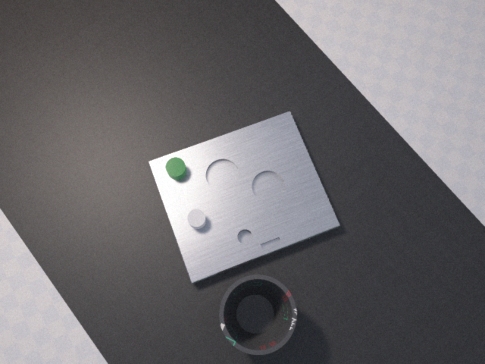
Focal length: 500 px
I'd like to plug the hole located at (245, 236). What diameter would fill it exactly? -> around 1.4 centimeters
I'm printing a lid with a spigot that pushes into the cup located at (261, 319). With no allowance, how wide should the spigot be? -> around 5.3 centimeters
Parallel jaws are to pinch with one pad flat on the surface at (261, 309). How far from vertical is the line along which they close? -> around 0 degrees
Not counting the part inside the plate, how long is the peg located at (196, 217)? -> around 1.2 centimeters
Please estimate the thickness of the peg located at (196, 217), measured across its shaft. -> around 1.6 centimeters
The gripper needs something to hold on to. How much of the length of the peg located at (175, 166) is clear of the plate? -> around 1.2 centimeters
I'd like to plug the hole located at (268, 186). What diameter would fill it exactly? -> around 3.0 centimeters
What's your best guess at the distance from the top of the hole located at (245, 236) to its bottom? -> around 0.8 centimeters
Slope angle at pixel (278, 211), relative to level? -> around 0 degrees
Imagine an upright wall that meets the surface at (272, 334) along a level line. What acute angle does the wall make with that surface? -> around 14 degrees
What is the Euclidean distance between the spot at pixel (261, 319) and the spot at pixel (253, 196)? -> around 11.1 centimeters
